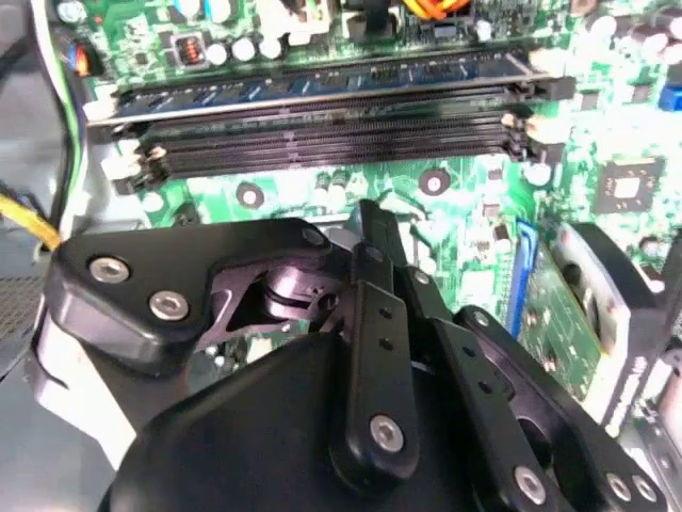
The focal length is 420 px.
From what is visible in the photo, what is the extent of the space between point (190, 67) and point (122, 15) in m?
0.029

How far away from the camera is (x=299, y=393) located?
71mm

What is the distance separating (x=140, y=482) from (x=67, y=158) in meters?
0.157

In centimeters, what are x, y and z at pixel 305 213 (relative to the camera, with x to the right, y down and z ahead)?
(-1.5, -1.7, 18.0)

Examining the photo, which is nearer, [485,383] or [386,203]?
[485,383]

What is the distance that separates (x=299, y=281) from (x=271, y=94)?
59 mm

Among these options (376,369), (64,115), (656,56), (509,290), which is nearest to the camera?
(376,369)

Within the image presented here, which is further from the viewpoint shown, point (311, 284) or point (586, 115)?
point (586, 115)

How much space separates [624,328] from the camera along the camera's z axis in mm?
112

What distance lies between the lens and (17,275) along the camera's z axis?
0.569ft

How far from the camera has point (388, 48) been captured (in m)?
0.141

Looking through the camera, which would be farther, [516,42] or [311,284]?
[516,42]

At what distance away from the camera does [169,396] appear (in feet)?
0.223

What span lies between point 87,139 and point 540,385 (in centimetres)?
18.7

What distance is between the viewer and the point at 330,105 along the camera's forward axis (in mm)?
147

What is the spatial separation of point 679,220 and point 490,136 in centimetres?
8.9

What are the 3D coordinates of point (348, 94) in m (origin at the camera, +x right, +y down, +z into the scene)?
(0.002, -0.045, 0.118)

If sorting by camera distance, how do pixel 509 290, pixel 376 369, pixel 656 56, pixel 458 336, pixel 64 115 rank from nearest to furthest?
1. pixel 376 369
2. pixel 458 336
3. pixel 656 56
4. pixel 64 115
5. pixel 509 290

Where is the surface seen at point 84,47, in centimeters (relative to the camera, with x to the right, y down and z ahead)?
(-8.5, -6.9, 13.9)

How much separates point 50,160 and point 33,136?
0.012 meters

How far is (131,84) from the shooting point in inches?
6.07

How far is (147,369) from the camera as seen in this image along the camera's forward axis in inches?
2.67

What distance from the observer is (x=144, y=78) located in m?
0.153
